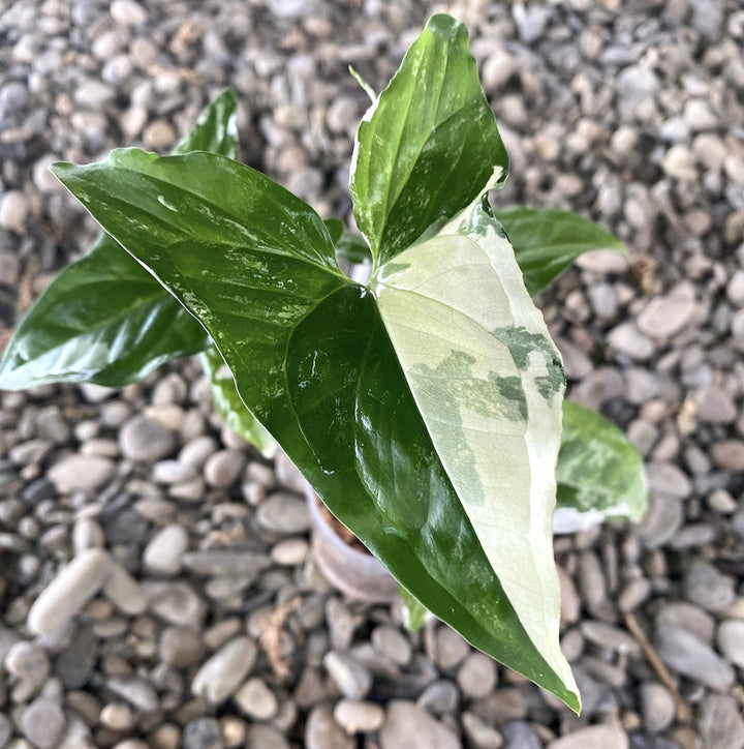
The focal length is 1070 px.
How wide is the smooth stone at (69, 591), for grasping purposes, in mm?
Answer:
17 mm
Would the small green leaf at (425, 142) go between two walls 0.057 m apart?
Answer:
yes
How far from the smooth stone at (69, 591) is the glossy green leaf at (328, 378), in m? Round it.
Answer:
0.23 m
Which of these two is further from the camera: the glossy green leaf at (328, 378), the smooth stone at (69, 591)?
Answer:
the smooth stone
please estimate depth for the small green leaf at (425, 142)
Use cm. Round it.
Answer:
27 cm
